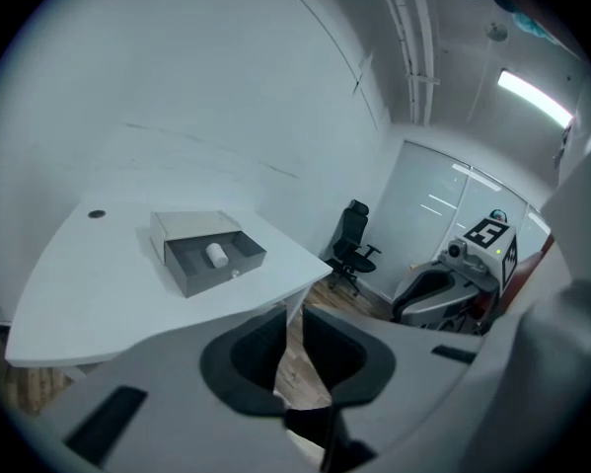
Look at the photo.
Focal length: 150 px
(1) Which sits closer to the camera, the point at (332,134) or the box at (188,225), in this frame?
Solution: The box at (188,225), it seems.
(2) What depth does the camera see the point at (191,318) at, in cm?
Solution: It's 21.3 centimetres away.
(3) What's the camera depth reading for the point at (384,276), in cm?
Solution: That's 218.0 centimetres.
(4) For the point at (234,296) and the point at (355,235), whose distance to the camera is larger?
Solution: I think the point at (355,235).
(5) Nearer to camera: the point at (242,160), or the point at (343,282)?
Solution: The point at (242,160) is closer.
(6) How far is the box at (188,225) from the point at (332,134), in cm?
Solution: It's about 127.6 centimetres.
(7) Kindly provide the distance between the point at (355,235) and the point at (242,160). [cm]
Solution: Looks like 198.1 centimetres.
